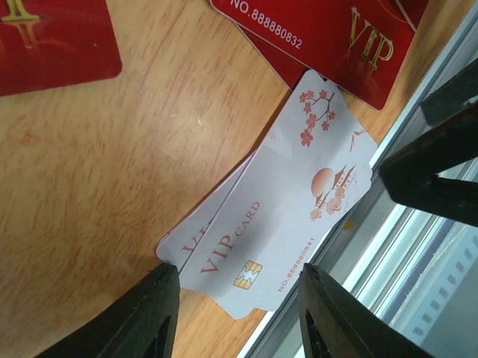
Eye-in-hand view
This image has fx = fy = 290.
1. If this photo were mirrored left-to-right, would the red credit card at pixel (354, 41) appear on the left or right of the red VIP card at pixel (58, 42)?
Left.
2. To have a horizontal scan of the image reach the red credit card at pixel (354, 41) only after the red VIP card at pixel (58, 42), should it begin at the left or right edge?
Left.
